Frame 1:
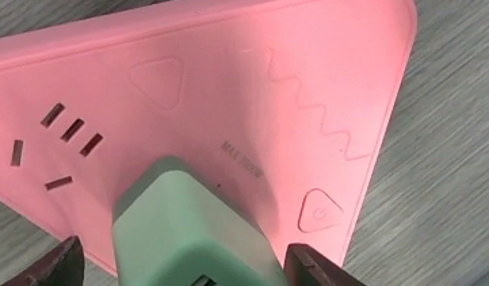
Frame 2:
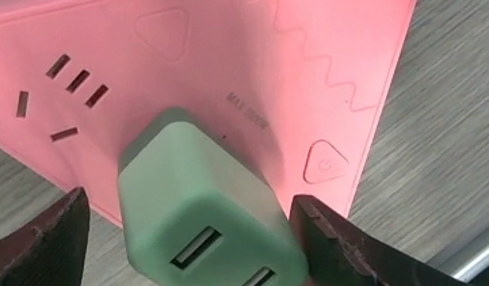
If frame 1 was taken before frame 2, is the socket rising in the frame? yes
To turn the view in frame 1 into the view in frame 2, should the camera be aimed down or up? down
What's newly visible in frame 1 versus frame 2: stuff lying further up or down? up
